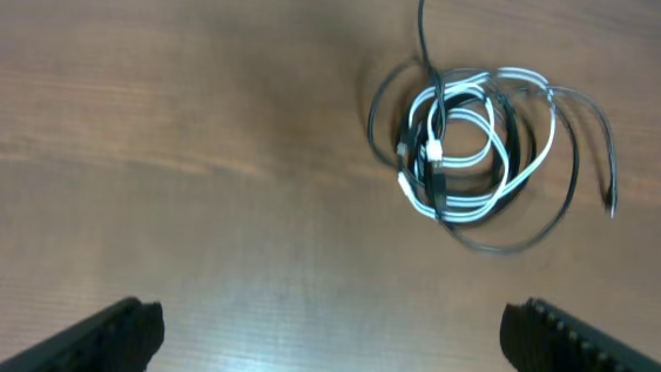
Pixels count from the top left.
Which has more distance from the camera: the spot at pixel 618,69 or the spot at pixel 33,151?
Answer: the spot at pixel 618,69
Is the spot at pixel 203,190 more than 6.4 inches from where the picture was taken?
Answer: yes
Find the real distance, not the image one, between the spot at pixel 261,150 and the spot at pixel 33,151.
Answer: 8.2 inches
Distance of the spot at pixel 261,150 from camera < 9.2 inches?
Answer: no
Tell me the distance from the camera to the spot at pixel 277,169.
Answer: 14.4 inches
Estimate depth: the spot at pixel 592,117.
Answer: 15.7 inches
